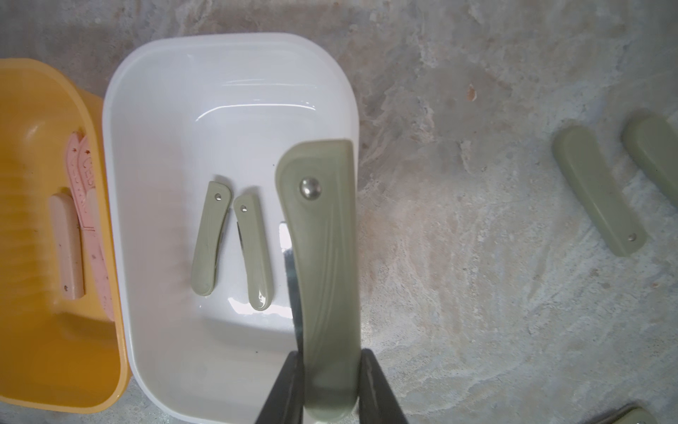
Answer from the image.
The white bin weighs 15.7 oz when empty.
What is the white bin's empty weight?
15.7 oz
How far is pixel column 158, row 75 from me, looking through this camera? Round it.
16 cm
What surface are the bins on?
They are on a mottled grey surface that looks like stone or concrete.
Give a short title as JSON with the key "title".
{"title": "Gripper Holding a Folding Knife Over a Bin"}
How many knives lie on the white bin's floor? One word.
Two
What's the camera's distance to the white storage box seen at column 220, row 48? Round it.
14 cm
